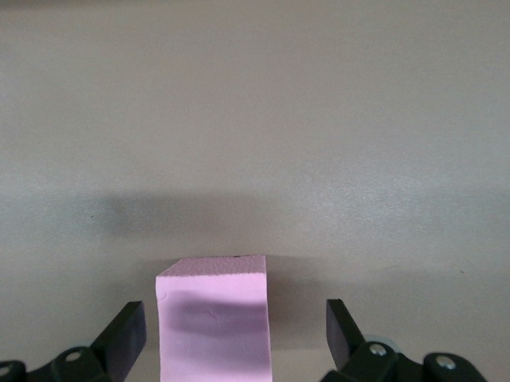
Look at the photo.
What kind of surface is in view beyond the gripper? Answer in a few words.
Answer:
A plain, smooth greyish-beige surface
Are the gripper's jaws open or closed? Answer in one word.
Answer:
Open
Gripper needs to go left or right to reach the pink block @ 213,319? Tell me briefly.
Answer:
The pink block @ 213,319? left.
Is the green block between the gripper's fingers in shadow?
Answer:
The block between the fingers is pink, not green, and part of it is in shadow.
